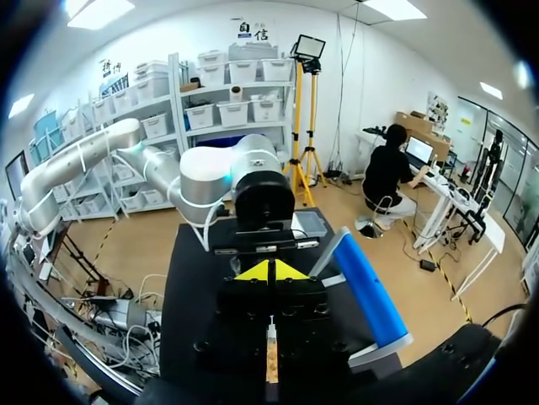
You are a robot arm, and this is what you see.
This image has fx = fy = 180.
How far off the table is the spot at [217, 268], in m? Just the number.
0.000

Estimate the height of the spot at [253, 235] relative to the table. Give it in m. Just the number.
0.391

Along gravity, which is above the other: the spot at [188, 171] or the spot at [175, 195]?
spot at [188, 171]

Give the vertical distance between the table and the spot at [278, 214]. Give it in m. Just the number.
0.416

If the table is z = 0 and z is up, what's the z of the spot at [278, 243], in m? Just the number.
0.388

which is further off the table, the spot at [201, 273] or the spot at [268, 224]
spot at [268, 224]

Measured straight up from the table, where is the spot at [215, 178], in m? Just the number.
0.393

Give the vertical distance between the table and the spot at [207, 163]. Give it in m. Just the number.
0.417

